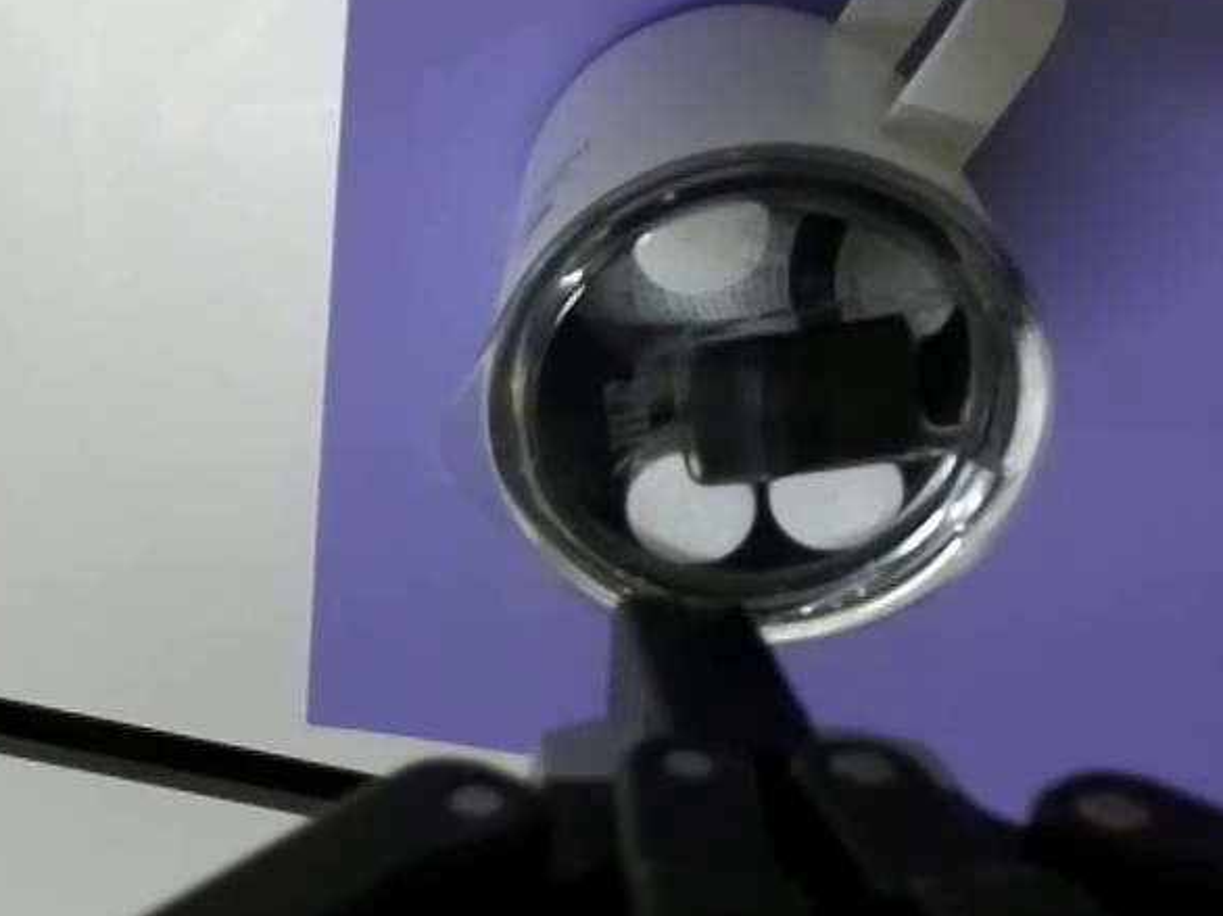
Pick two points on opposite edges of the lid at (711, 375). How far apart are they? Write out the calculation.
Real size ≈ 8.4 cm
Opposite edges: (495, 333), (1040, 439)
Size in pixels = √((1040 - 495)² + (439 - 333)²) = 555 px
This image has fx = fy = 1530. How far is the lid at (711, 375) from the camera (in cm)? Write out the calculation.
Distance from the camera = focal length × real size / size in pixels = 1530 × 8.4 / 555 = 23.2 cm
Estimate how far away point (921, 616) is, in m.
0.360
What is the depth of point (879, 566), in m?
0.250
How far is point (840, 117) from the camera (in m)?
0.226
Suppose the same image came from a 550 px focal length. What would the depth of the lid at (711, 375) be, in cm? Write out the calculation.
Distance from the camera = focal length × real size / size in pixels = 550 × 8.4 / 555 = 8.3 cm
